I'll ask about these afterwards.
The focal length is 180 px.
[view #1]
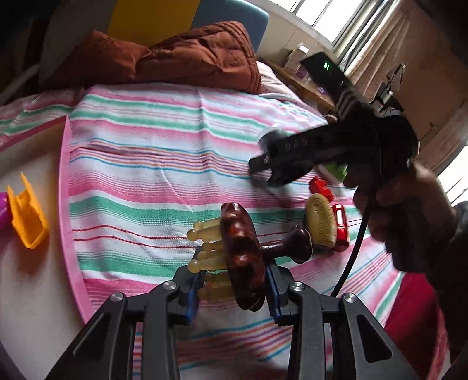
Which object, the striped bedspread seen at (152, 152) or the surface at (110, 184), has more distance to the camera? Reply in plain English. Of the striped bedspread seen at (152, 152) and the surface at (110, 184), the camera is farther from the striped bedspread seen at (152, 152).
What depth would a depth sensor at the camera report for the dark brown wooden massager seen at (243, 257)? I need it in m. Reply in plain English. The depth of the dark brown wooden massager seen at (243, 257) is 0.081 m.
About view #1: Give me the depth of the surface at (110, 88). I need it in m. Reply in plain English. In camera coordinates, the surface at (110, 88) has a depth of 0.200 m.
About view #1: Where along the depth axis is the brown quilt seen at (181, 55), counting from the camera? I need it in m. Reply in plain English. The brown quilt seen at (181, 55) sits 0.240 m from the camera.
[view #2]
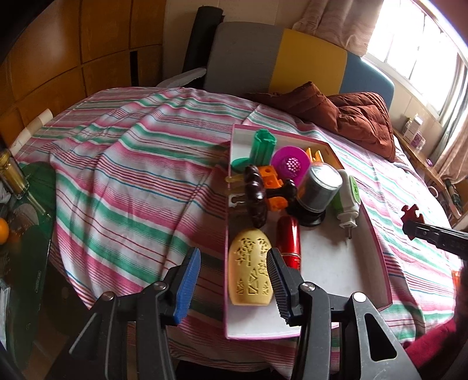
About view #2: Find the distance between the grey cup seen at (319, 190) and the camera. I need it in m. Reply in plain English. The grey cup seen at (319, 190) lies at roughly 0.173 m from the camera.
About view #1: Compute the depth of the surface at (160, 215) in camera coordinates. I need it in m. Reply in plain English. Measured from the camera, the surface at (160, 215) is 0.140 m away.
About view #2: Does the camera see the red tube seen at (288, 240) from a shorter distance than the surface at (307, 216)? yes
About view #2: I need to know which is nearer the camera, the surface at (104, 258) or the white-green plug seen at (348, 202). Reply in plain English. Looking at the surface at (104, 258) and the white-green plug seen at (348, 202), what sits nearer the lens is the surface at (104, 258).
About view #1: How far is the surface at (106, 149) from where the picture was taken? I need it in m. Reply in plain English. From the look of it, the surface at (106, 149) is 0.146 m from the camera.
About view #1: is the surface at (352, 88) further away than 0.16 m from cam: no
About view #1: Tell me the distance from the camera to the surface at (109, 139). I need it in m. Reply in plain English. The depth of the surface at (109, 139) is 0.153 m.
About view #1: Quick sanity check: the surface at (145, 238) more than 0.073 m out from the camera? yes
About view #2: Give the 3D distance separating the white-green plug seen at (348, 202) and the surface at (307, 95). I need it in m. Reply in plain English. The white-green plug seen at (348, 202) and the surface at (307, 95) are 0.331 m apart.
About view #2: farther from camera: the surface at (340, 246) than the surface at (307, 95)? no
